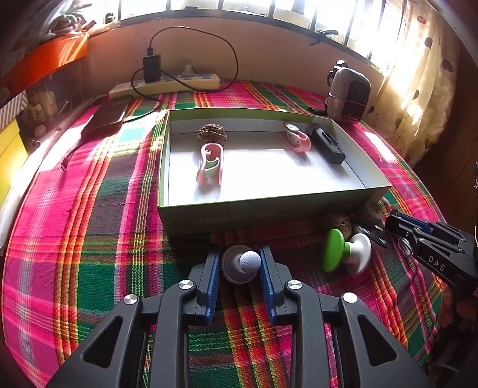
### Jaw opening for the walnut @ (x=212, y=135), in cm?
3.1 centimeters wide.

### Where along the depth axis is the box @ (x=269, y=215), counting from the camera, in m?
0.138 meters, roughly.

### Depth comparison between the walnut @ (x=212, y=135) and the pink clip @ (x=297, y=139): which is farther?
Probably the pink clip.

